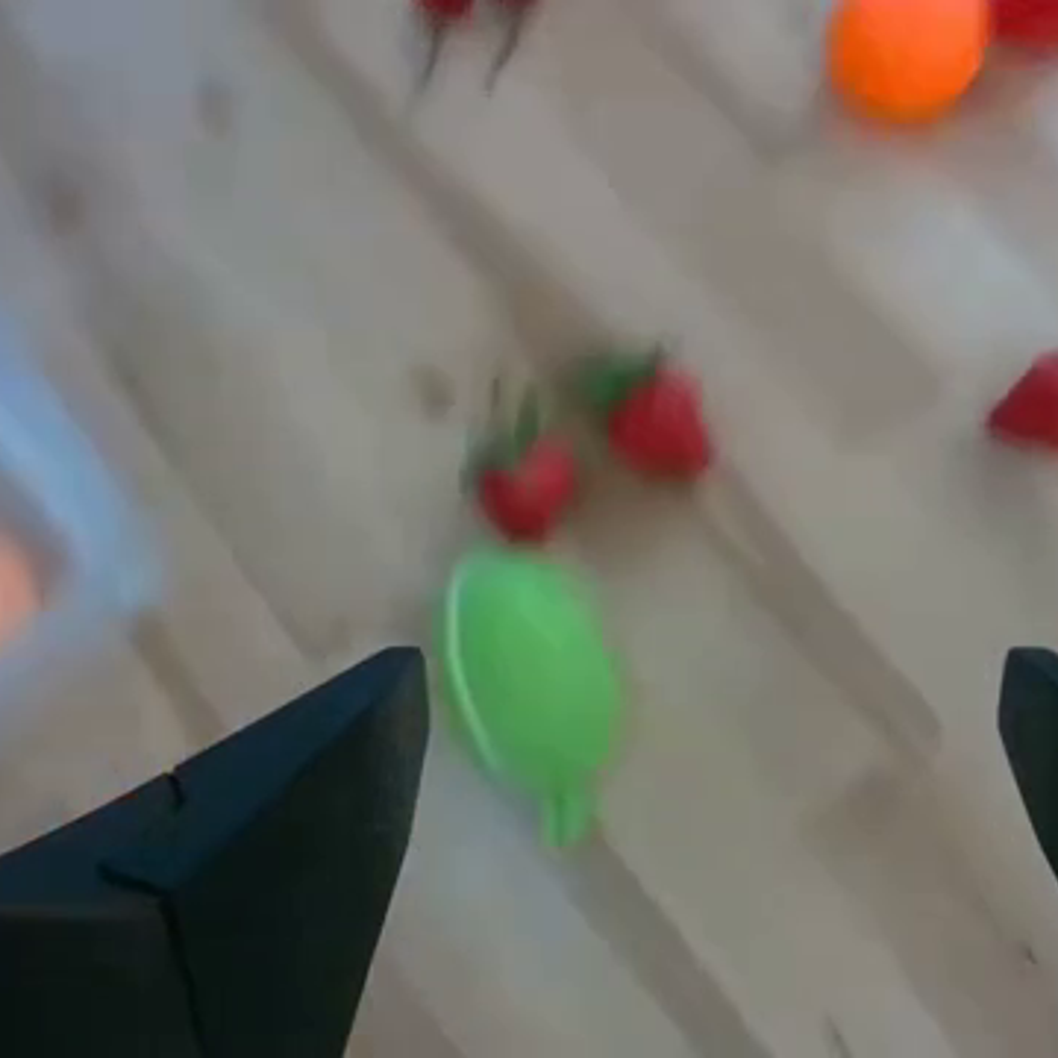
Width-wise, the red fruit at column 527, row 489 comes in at 31 millimeters.
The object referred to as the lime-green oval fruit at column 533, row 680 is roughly 85 millimeters long.
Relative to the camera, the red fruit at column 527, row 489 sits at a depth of 284 millimeters.
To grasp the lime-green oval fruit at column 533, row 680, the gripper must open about 47 millimeters.
